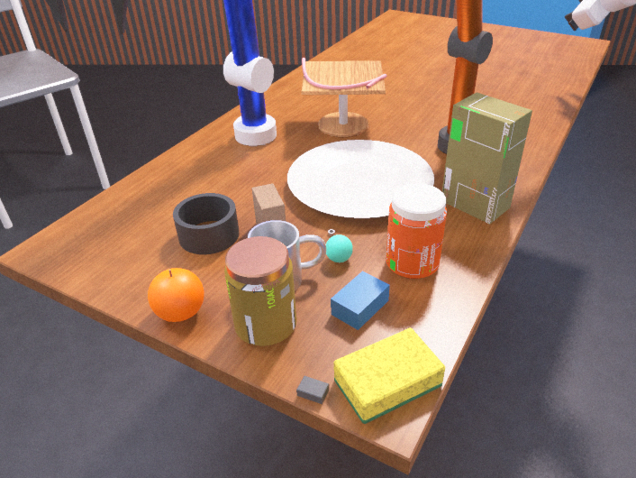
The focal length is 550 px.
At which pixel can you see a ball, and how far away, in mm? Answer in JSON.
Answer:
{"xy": [339, 248], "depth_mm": 767}

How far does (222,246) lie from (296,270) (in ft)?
0.477

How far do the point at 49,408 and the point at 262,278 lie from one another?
1.101 m

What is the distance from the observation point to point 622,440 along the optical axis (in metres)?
1.289

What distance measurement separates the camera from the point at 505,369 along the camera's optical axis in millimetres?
1465

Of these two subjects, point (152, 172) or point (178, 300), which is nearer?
point (178, 300)

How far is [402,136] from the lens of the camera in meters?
1.088

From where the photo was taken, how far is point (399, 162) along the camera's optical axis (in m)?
0.988

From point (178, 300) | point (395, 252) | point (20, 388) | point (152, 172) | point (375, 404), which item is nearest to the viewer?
point (375, 404)

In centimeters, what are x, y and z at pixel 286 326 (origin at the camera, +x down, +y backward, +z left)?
(10.5, -66.4, 3.9)

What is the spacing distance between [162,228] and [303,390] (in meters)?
0.396

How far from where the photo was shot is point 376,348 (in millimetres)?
622

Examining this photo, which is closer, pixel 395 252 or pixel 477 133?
pixel 395 252

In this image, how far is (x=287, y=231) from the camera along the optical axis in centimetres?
74.7

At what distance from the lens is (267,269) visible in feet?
2.000

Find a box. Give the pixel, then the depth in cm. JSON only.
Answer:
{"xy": [484, 155], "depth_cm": 80.3}

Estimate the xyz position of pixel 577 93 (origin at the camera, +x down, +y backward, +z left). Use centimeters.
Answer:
(-32.8, -122.6, -58.6)

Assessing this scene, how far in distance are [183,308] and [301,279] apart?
0.167 metres

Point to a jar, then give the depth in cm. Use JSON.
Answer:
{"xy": [415, 230], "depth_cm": 70.3}

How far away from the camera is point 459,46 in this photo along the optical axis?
35.81 inches
